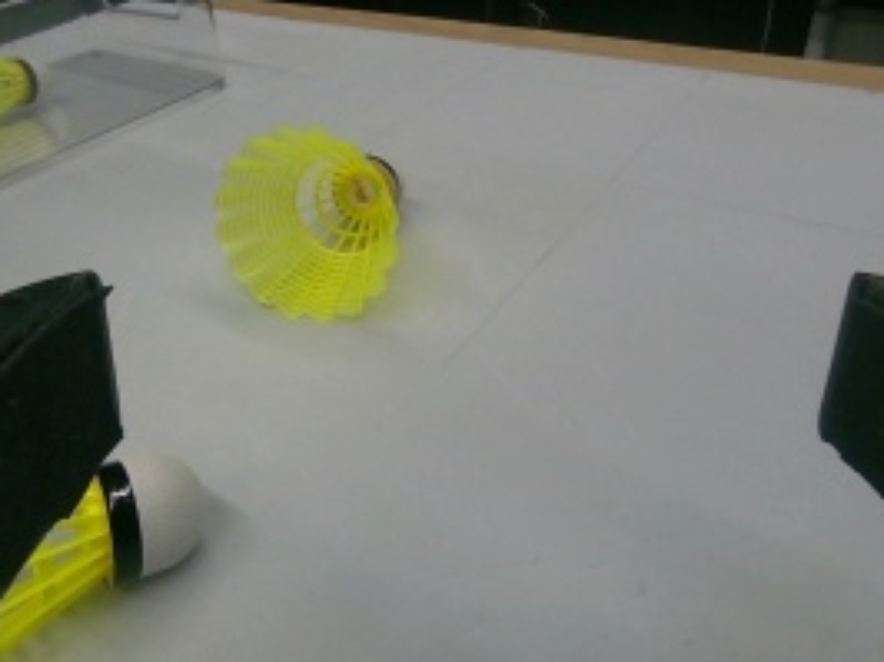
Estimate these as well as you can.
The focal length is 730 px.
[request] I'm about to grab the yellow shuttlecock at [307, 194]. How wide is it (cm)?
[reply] Close to 6.0 centimeters.
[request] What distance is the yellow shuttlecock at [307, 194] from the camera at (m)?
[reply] That's 0.244 meters.
